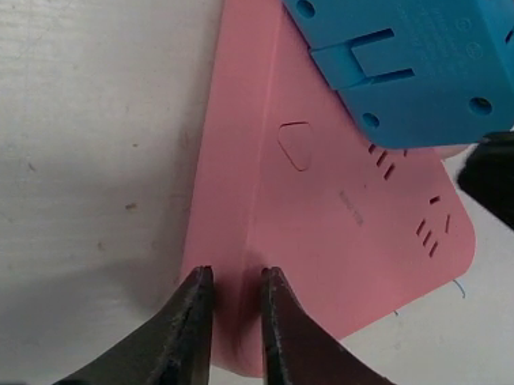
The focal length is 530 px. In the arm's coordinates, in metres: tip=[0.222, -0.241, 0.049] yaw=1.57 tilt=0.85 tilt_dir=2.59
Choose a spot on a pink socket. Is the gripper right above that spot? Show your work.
Pink socket: pixel (273, 218)
Where the gripper would land: (239, 275)
Gap right in the picture ≈ 0.011 m
Gap up in the picture ≈ 0.015 m
Picture right, in the arm's axes = (cos(yaw), sin(yaw)) = (cos(1.57), sin(1.57)) = (0.001, 1.000)
Picture up, in the arm's axes = (-sin(yaw), cos(yaw)) = (-1.000, 0.001)
Move = gap right × picture right + gap up × picture up = 0.011 × (0.001, 1.000) + 0.015 × (-1.000, 0.001) = (-0.015, 0.011) m
Goal = tip + move = (0.222, -0.241) + (-0.015, 0.011) = (0.207, -0.230) m
Distance to move = √((-0.015)² + 0.011²) = 0.019 m
Lined up (within 0.02 m)? 0.019 < 0.02, so yes
